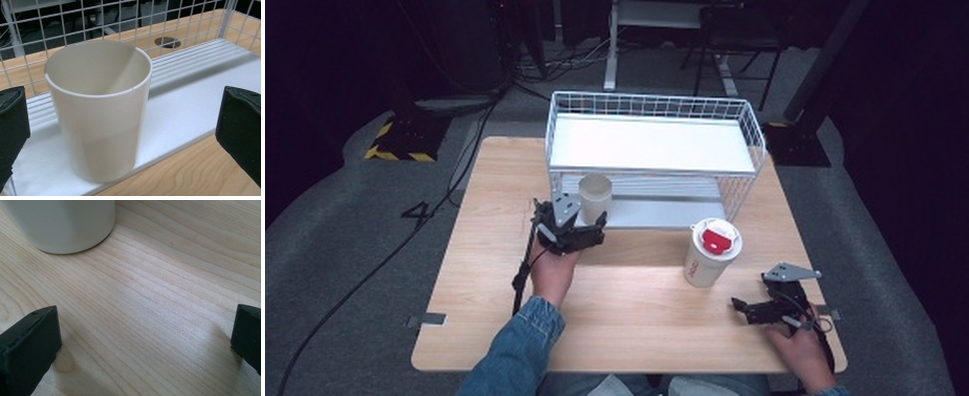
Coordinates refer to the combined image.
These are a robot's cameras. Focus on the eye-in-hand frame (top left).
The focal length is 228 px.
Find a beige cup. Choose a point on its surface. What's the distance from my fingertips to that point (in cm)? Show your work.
Where the fingertips would meet: at (127, 108), depth: about 11.2 cm
Beige cup: at (99, 108), depth: about 14.0 cm
Forward = object depth - fingertip depth = 14.0 - 11.2 = 2.8 cm
Right of the fingertips: about -1.5 cm
Down from the fingertips: about 0.1 cm
Distance = sqrt(forward^2 + right^2 + down^2) = sqrt(2.8^2 + (-1.5)^2 + 0.1^2) = 3.2 cm
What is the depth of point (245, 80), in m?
0.321
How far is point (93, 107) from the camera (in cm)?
14.0
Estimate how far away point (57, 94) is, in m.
0.145
